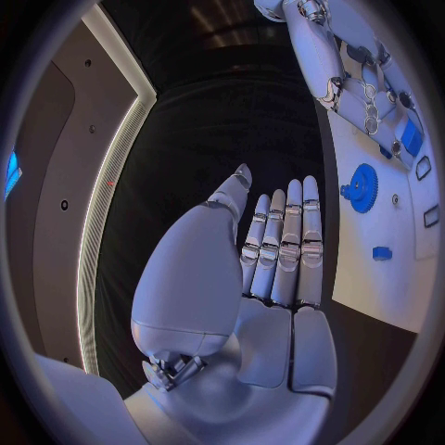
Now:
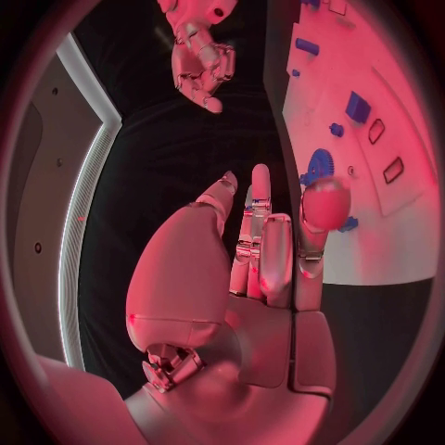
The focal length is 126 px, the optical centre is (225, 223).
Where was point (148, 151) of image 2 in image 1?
[183, 128]
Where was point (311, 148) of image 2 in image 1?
[357, 160]
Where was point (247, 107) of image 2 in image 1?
[288, 98]
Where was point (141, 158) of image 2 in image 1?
[175, 134]
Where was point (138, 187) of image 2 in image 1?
[170, 162]
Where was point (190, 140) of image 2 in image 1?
[227, 123]
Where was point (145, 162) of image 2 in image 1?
[179, 139]
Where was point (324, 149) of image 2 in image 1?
[370, 166]
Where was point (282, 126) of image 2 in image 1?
[326, 127]
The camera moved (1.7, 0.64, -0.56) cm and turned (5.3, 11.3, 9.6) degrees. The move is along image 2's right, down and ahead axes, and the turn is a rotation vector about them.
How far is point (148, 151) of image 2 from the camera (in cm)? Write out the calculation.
In image 1: (183, 128)
Lens distortion: too large to triangulate
Estimated depth ≈ 74.6 cm
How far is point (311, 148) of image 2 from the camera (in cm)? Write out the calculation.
In image 1: (357, 160)
Lens distortion: too large to triangulate
Estimated depth ≈ 19.2 cm
